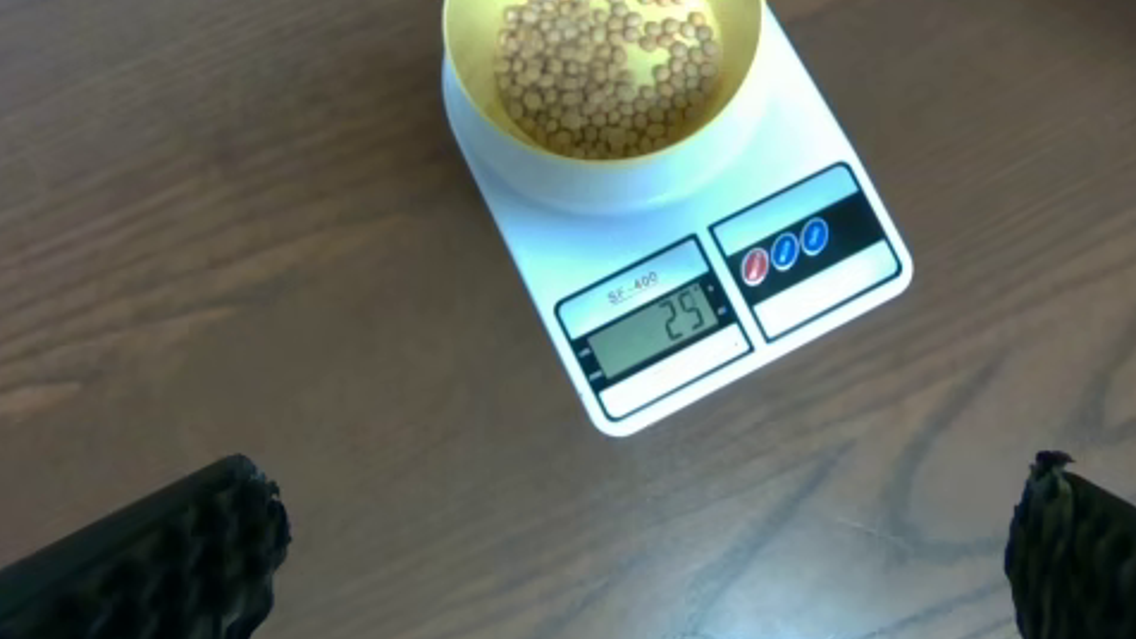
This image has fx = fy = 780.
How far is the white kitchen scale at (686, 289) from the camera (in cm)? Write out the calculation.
Actual size: about 15.1 cm
Edge pixels: (528, 288), (841, 131)
Size in the image = sqrt((841 - 528)^2 + (288 - 131)^2) = 350 px
Depth = focal length * actual size / size in the image = 780 * 15.1 / 350 = 33.7 cm
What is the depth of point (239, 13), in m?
0.38
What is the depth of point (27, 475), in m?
0.33
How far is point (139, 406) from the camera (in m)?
0.33
